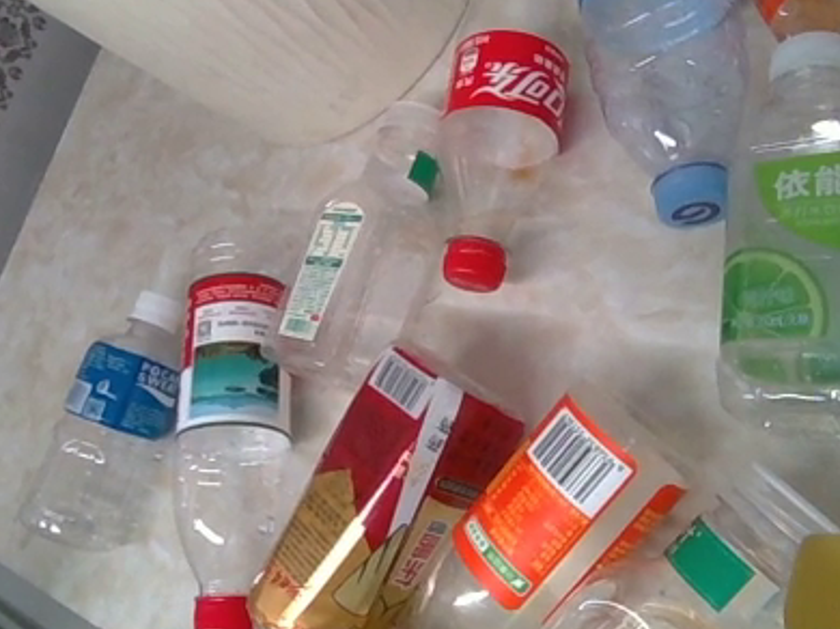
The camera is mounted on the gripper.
> Considering the red label located at (511, 70) and the barcode located at (569, 453), which is closer to the gripper's fingertip position? Format: JSON
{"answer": "barcode"}
> Which side of the gripper jaws is the green label located at (836, 199) on in the image, right or left? Format: JSON
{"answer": "right"}
> Judging by the image, which way, down or up, should the barcode located at (569, 453) go to reach the green label located at (836, 199)? Format: JSON
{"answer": "up"}
